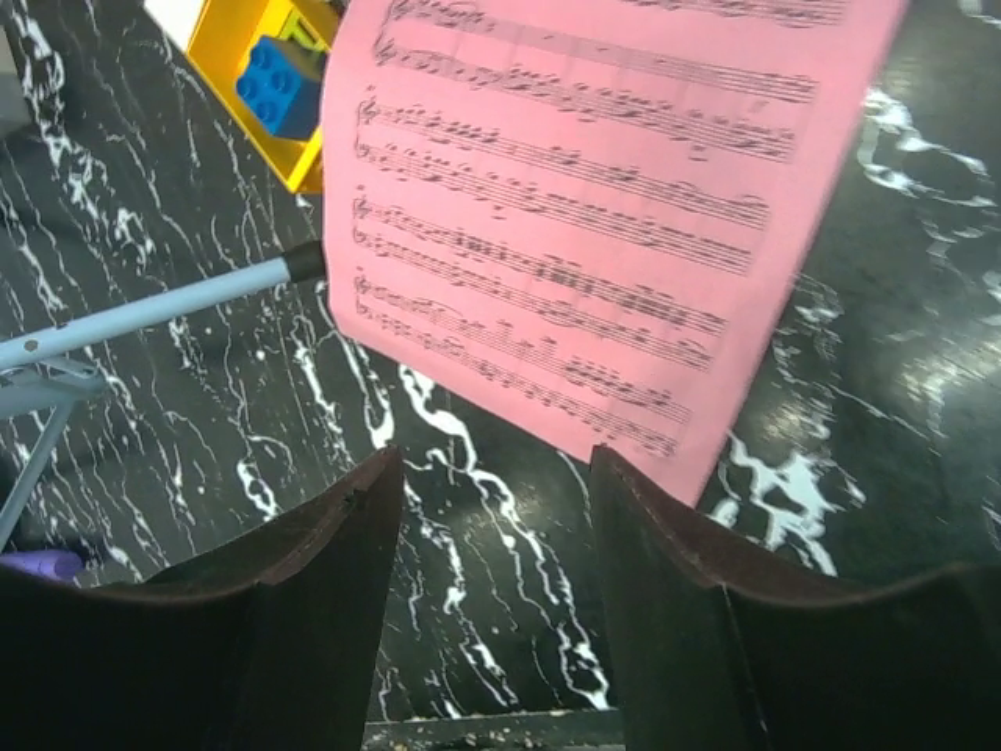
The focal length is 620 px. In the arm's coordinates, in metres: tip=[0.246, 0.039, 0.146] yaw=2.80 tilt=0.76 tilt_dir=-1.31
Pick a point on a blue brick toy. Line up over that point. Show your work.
Blue brick toy: pixel (279, 85)
Spot straight below the gripper: (647, 357)
Gap right in the image ≈ -0.163 m
Gap up in the image ≈ 0.115 m
Image right, in the arm's axes = (cos(yaw), sin(yaw)) = (cos(2.80), sin(2.80)) = (-0.942, 0.335)
Image up, in the arm's axes = (-sin(yaw), cos(yaw)) = (-0.335, -0.942)
Move = gap right * image right + gap up * image up = -0.163 * (-0.942, 0.335) + 0.115 * (-0.335, -0.942) = (0.115, -0.163) m
Target = tip + move = (0.246, 0.039) + (0.115, -0.163) = (0.361, -0.124) m
Distance to move = sqrt(0.115^2 + (-0.163)^2) = 0.199 m
Lined up to begin with (within 0.02 m)? 0.199 >= 0.02, so no
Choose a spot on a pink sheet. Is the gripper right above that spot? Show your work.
Pink sheet: pixel (579, 188)
Spot straight below the gripper: (647, 357)
Gap right in the image ≈ -0.030 m
Gap up in the image ≈ 0.069 m
Image right, in the arm's axes = (cos(yaw), sin(yaw)) = (cos(2.80), sin(2.80)) = (-0.942, 0.335)
Image up, in the arm's axes = (-sin(yaw), cos(yaw)) = (-0.335, -0.942)
Move = gap right * image right + gap up * image up = -0.030 * (-0.942, 0.335) + 0.069 * (-0.335, -0.942) = (0.005, -0.075) m
Target = tip + move = (0.246, 0.039) + (0.005, -0.075) = (0.251, -0.036) m
Distance to move = sqrt(0.005^2 + (-0.075)^2) = 0.075 m
Lined up (within 0.02 m)? 0.075 >= 0.02, so no
